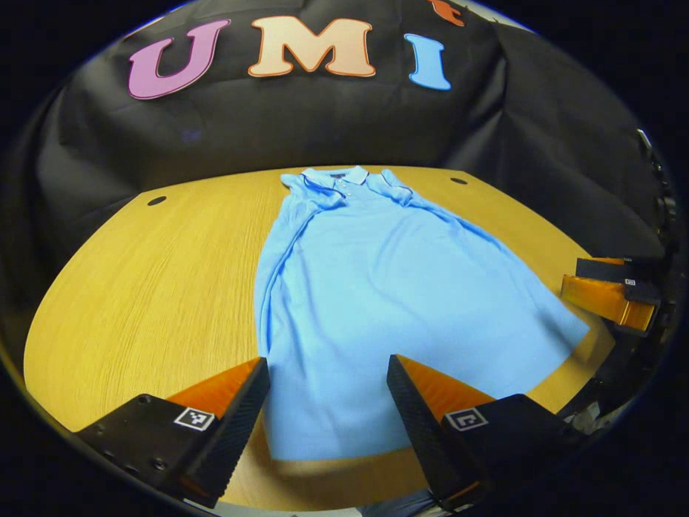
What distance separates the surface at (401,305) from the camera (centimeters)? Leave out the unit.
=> 21.2
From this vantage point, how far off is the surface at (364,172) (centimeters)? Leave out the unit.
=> 52.4
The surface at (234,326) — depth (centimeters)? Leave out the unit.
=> 17.9
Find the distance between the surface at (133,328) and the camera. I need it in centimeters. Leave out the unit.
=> 15.4
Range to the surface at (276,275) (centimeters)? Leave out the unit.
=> 23.0
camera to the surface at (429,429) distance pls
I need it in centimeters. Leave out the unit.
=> 6.8
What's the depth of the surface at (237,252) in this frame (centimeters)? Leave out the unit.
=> 26.5
